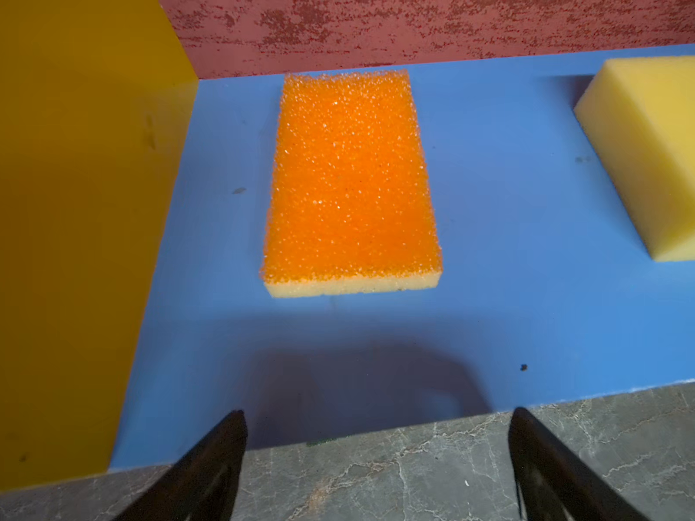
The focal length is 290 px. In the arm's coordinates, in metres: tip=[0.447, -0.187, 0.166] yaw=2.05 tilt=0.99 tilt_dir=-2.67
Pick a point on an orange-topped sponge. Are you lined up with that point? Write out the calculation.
Orange-topped sponge: at (351, 180)
Spot straight below the gripper: (374, 429)
Gap right in the image ≈ -0.010 m
Gap up in the image ≈ 0.086 m
Image right, in the arm's axes = (cos(yaw), sin(yaw)) = (cos(2.05), sin(2.05)) = (-0.461, 0.887)
Image up, in the arm's axes = (-sin(yaw), cos(yaw)) = (-0.887, -0.461)
Move = gap right · image right + gap up · image up = -0.010 · (-0.461, 0.887) + 0.086 · (-0.887, -0.461) = (-0.072, -0.049) m
Goal = tip + move = (0.447, -0.187) + (-0.072, -0.049) = (0.375, -0.236) m
Distance to move = √((-0.072)² + (-0.049)²) = 0.087 m
Lined up (within 0.02 m)? 0.087 ≥ 0.02, so no
